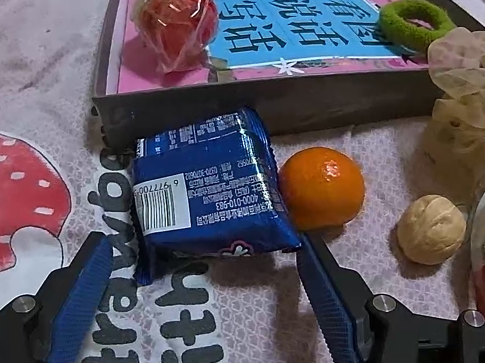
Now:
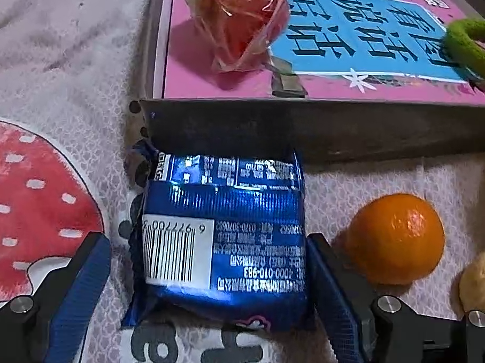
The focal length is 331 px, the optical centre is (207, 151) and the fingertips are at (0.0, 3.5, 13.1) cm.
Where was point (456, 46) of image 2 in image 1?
[387, 26]
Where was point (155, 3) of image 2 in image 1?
[107, 23]
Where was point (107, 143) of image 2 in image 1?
[73, 139]
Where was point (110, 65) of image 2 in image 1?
[74, 80]
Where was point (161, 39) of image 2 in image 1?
[114, 53]
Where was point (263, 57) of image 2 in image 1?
[201, 58]
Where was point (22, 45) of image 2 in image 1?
out of view
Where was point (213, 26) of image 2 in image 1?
[153, 37]
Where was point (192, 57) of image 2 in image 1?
[141, 65]
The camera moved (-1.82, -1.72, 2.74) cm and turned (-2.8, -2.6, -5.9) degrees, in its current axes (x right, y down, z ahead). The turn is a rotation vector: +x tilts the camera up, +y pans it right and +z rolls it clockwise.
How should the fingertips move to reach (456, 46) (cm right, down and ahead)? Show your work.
In image 1: (387, 26)
Lens distortion: too large to triangulate
Depth ≈ 17.6 cm
Right of the camera ≈ 17.6 cm
Down from the camera ≈ -7.4 cm
Offset = (right, down, depth) - fingertips = (17.6, -7.4, 17.6) - (0.0, 3.5, 13.1) = (17.6, -10.9, 4.5) cm
Between the fingers? no
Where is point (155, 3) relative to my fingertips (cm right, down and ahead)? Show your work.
In image 1: (107, 23)
Lens distortion: too large to triangulate
Depth ≈ 16.3 cm
Right of the camera ≈ -2.8 cm
Down from the camera ≈ -7.9 cm
Offset = (right, down, depth) - fingertips = (-2.8, -7.9, 16.3) - (0.0, 3.5, 13.1) = (-2.8, -11.4, 3.2) cm
Between the fingers? no
